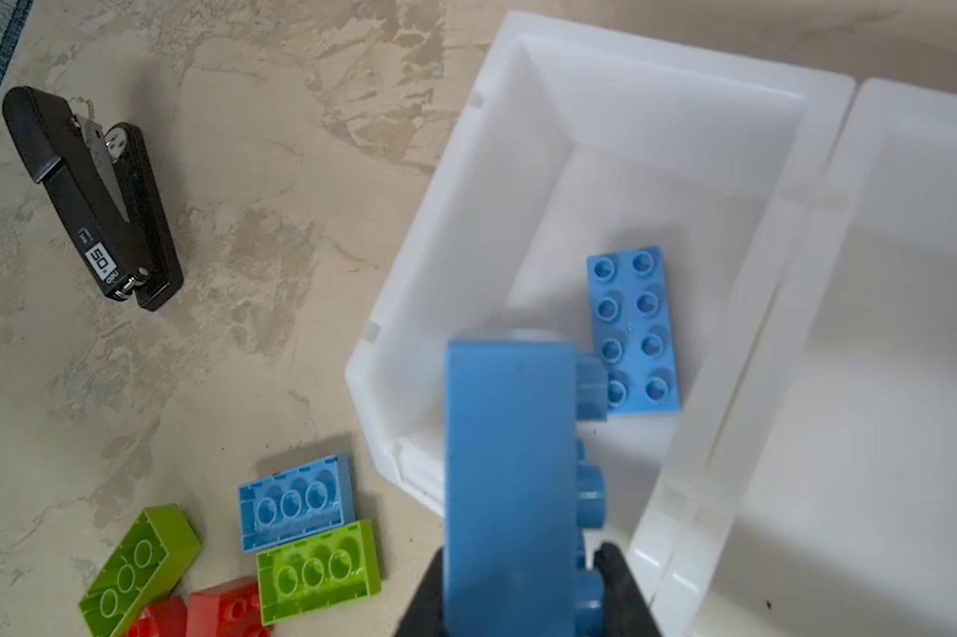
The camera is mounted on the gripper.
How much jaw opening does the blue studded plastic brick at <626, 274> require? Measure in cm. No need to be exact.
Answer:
About 3 centimetres.
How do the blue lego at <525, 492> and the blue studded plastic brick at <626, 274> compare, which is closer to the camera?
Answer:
The blue lego.
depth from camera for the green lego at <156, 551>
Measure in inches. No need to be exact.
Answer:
About 11 inches.
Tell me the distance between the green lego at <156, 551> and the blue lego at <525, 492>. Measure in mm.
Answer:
About 295 millimetres.
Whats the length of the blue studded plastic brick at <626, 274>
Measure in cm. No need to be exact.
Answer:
About 6 centimetres.
